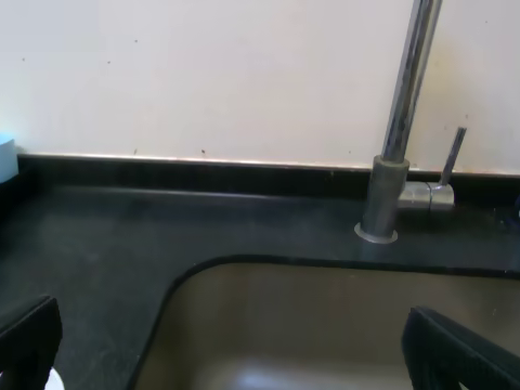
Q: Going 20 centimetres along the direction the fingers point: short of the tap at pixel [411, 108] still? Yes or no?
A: yes
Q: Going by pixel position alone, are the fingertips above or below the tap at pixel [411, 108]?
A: below
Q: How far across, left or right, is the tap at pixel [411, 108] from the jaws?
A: right by 17 centimetres
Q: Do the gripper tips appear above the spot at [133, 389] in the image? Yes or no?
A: yes
